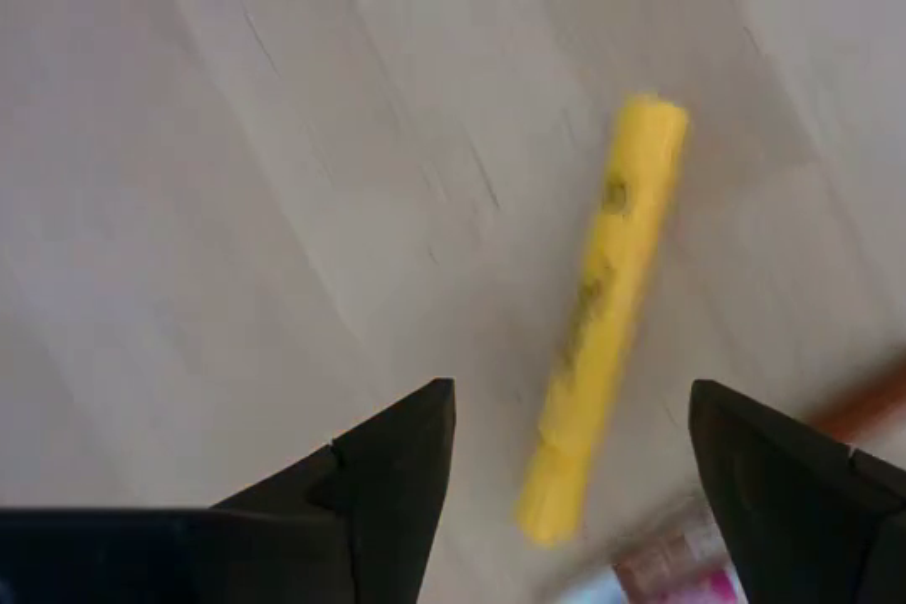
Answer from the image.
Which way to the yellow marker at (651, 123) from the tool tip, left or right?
Right.
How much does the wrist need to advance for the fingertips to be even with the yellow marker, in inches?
1.7 inches.
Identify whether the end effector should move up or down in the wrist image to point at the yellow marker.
Up.
